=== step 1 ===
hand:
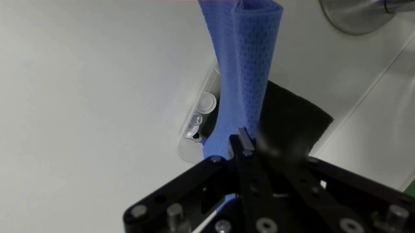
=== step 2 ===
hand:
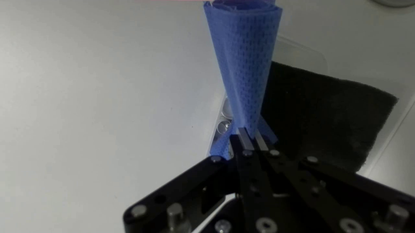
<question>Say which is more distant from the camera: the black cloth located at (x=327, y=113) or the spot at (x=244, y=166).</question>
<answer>The black cloth located at (x=327, y=113)</answer>
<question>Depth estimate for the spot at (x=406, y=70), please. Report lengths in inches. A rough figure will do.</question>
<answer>14 inches</answer>
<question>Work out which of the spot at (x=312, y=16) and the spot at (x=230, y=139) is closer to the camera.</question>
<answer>The spot at (x=230, y=139)</answer>
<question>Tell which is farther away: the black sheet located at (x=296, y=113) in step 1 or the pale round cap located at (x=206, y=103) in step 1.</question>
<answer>The pale round cap</answer>
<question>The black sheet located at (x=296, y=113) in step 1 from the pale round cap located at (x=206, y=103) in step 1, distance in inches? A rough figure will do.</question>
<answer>5 inches</answer>
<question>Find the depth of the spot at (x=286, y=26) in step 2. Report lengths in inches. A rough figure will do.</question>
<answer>12 inches</answer>
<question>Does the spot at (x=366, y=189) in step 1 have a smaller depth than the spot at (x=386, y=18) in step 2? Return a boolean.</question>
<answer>True</answer>
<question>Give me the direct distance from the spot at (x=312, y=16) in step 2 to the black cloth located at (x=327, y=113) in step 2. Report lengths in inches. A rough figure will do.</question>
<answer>5 inches</answer>
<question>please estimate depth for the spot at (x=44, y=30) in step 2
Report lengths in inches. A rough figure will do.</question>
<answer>10 inches</answer>
